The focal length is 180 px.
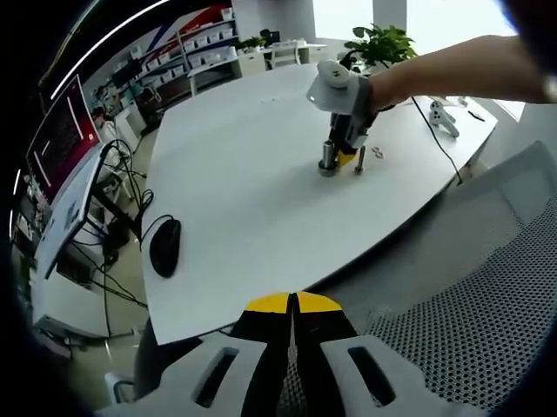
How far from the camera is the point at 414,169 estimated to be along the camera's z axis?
337 mm

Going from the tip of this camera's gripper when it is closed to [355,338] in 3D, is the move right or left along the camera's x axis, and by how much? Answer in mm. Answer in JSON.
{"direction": "right", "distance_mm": 29}

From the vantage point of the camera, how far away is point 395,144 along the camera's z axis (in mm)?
392

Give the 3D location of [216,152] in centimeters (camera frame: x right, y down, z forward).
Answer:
(-19.2, -15.6, 44.3)

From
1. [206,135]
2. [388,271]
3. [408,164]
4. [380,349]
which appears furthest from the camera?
[206,135]

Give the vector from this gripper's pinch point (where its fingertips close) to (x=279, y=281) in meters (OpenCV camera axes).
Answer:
(-0.011, 0.048, 0.122)

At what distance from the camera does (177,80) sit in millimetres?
3486

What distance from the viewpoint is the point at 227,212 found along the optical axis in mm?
326

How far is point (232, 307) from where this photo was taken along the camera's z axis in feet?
0.753

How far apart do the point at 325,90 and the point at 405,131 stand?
374 millimetres

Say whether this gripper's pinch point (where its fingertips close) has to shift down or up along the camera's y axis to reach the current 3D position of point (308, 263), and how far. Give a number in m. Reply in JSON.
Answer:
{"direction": "down", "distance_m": 0.024}

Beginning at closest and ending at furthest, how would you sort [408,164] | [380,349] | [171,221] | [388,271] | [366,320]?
1. [380,349]
2. [366,320]
3. [388,271]
4. [171,221]
5. [408,164]

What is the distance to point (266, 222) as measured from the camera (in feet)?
0.997

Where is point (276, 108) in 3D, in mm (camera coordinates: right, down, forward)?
(-44, -352, 557)

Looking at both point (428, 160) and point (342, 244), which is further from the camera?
point (428, 160)

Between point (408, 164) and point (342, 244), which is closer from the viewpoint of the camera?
point (342, 244)

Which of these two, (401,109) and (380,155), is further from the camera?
(401,109)

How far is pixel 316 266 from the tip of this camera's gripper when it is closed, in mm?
138

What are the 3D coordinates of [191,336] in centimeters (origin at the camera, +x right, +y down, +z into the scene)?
(-14.9, 19.2, 20.5)

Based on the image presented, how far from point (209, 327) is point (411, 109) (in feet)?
2.872

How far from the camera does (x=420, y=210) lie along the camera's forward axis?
283mm

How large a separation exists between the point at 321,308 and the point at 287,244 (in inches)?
7.72

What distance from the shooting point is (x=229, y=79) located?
3.834m

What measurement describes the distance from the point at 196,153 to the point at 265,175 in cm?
25.3

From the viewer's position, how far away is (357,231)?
27.5 centimetres

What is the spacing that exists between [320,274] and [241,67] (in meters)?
3.241

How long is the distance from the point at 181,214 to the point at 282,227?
219 millimetres
